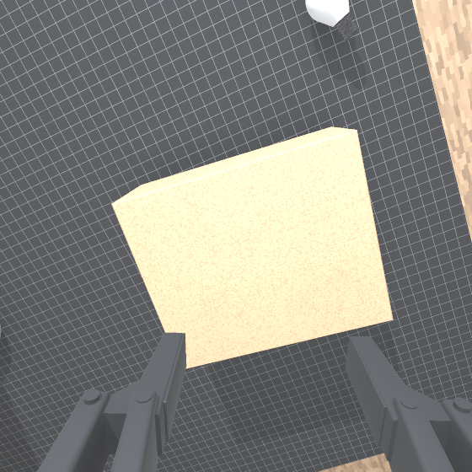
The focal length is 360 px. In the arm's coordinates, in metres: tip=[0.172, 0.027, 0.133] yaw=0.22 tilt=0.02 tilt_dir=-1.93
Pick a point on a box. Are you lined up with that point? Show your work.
Box: at (260, 247)
Spot straight below the gripper: (257, 246)
Offset right in the image ≈ 0.002 m
Offset up in the image ≈ 0.000 m
Image right, in the arm's axes = (cos(yaw), sin(yaw)) = (cos(0.22), sin(0.22)) = (0.976, 0.218)
Image up, in the arm's axes = (-sin(yaw), cos(yaw)) = (-0.218, 0.976)
Move = offset right × image right + offset up × image up = 0.002 × (0.976, 0.218) + 0.000 × (-0.218, 0.976) = (0.002, 0.000) m
Goal = tip + move = (0.172, 0.027) + (0.002, 0.000) = (0.174, 0.027) m
Length of the move = √(0.002² + 0.000²) = 0.002 m
Lined up (within 0.02 m)? 0.002 < 0.02, so yes
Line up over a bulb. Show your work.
Bulb: at (333, 15)
Spot straight below the gripper: (257, 246)
Offset right in the image ≈ 0.050 m
Offset up in the image ≈ 0.155 m
Image right, in the arm's axes = (cos(yaw), sin(yaw)) = (cos(0.22), sin(0.22)) = (0.976, 0.218)
Image up, in the arm's axes = (-sin(yaw), cos(yaw)) = (-0.218, 0.976)
Move = offset right × image right + offset up × image up = 0.050 × (0.976, 0.218) + 0.155 × (-0.218, 0.976) = (0.015, 0.162) m
Goal = tip + move = (0.172, 0.027) + (0.015, 0.162) = (0.187, 0.189) m
Length of the move = √(0.015² + 0.162²) = 0.163 m
Lined up before moving (within 0.02 m)? 0.163 ≥ 0.02, so no
